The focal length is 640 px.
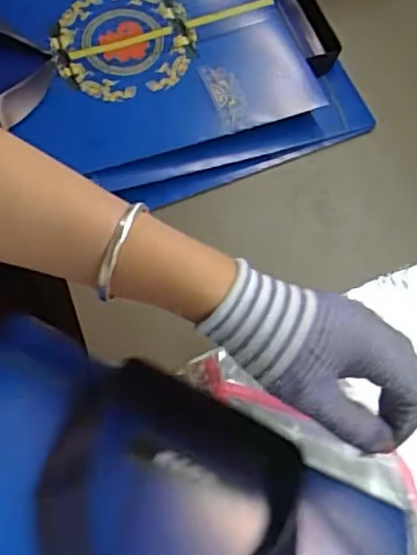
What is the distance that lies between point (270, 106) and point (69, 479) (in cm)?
37.7

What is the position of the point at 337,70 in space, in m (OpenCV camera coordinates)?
(0.135, -0.217, 0.658)

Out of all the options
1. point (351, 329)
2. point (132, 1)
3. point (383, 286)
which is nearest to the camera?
point (351, 329)

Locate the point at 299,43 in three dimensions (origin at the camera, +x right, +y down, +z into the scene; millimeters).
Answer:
(97, -247, 655)

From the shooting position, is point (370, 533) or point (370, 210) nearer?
point (370, 533)

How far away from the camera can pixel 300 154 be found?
62.9cm

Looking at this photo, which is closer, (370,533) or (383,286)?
(370,533)

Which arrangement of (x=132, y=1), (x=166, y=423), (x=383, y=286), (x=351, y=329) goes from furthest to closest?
(x=132, y=1) → (x=383, y=286) → (x=166, y=423) → (x=351, y=329)

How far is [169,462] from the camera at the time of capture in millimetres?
413

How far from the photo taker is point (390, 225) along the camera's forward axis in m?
0.626

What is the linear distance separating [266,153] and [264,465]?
31.2cm

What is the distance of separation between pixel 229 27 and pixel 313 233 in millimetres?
235

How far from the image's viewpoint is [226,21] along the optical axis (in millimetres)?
647

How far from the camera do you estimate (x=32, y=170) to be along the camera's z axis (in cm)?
33.9

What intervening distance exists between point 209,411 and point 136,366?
0.053 metres

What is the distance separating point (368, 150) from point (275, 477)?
14.48 inches

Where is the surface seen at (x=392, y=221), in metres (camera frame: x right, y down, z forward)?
(0.174, -0.057, 0.629)

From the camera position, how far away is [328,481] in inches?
17.35

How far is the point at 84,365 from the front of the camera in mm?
419

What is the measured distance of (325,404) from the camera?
0.366m

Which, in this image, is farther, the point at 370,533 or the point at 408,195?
the point at 408,195

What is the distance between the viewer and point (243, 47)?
634 millimetres

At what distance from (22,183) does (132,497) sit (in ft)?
0.642
